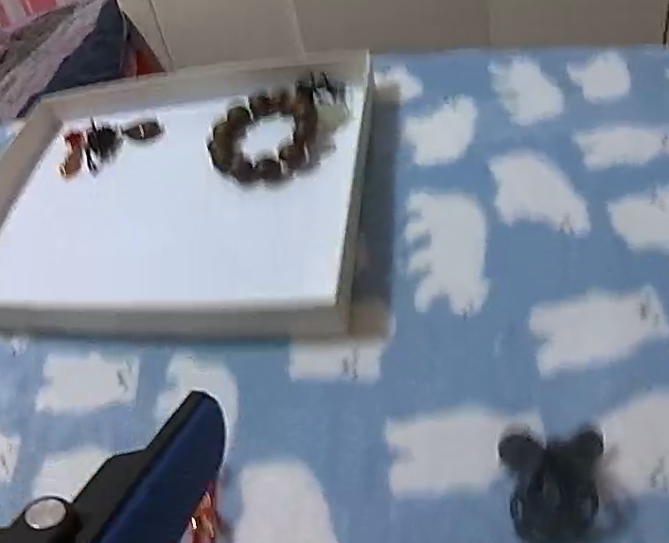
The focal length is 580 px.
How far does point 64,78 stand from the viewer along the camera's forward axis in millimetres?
1055

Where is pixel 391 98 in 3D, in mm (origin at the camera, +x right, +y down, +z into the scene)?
(42, -135, 441)

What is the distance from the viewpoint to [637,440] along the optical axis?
0.785 ft

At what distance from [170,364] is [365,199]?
0.163 m

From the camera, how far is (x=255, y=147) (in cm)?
43.4

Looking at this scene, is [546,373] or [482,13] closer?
[546,373]

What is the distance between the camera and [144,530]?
8.2 centimetres

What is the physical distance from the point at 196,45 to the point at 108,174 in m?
0.868

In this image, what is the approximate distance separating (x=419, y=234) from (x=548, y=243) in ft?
0.254

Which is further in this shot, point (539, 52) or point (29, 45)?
point (29, 45)

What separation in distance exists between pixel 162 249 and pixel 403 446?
0.212 meters

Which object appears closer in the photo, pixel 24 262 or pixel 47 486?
pixel 47 486

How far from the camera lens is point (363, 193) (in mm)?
382

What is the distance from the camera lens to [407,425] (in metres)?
0.276

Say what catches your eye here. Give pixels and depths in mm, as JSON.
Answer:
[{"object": "black hair clip", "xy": [552, 479], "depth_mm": 210}]

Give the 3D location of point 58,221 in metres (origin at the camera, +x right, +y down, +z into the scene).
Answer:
(-0.223, -0.035, 0.428)

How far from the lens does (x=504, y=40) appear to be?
114.0 centimetres

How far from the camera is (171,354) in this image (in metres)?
0.331
